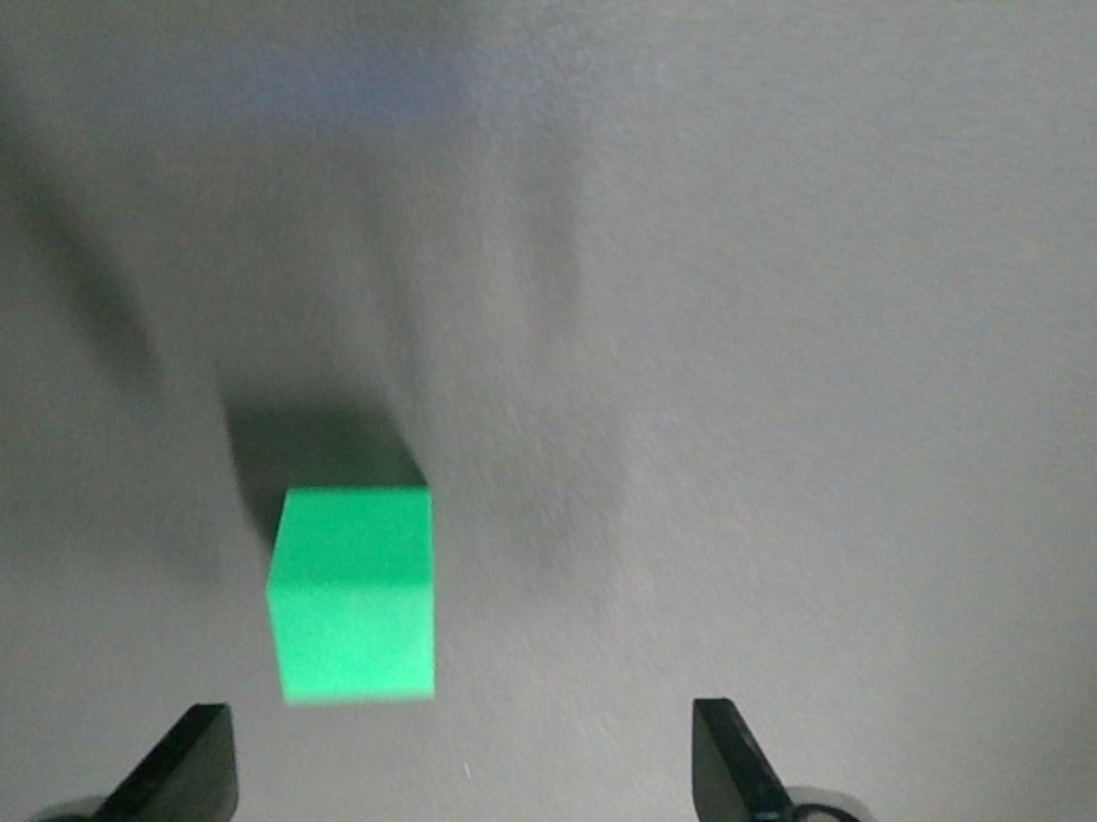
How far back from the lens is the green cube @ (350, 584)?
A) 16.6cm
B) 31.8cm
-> A
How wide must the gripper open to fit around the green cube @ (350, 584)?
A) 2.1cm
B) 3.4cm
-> B
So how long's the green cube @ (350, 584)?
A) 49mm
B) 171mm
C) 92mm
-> A
